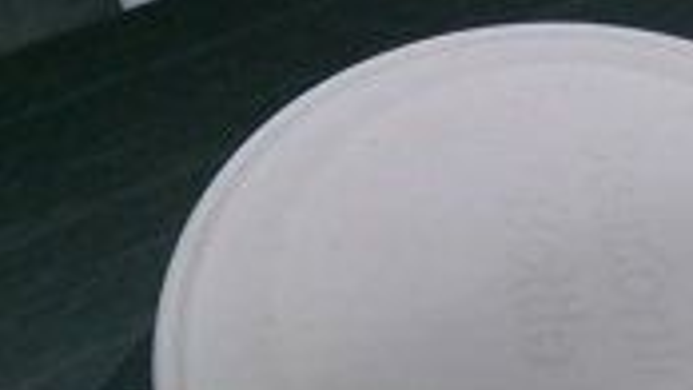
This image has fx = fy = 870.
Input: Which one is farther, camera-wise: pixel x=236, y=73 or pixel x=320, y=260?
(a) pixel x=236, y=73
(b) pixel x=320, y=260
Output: a
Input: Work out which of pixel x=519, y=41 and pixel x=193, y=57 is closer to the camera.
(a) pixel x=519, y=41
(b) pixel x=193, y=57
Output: a
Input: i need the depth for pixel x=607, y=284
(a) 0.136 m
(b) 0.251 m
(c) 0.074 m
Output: c
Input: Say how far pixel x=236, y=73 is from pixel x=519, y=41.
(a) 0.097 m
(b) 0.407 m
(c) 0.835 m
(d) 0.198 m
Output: d
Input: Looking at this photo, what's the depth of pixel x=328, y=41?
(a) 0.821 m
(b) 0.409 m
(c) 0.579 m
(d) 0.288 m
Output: d
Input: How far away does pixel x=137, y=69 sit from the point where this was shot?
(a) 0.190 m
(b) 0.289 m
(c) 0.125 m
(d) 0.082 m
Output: b
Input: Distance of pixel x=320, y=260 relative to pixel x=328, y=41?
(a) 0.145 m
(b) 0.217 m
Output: b
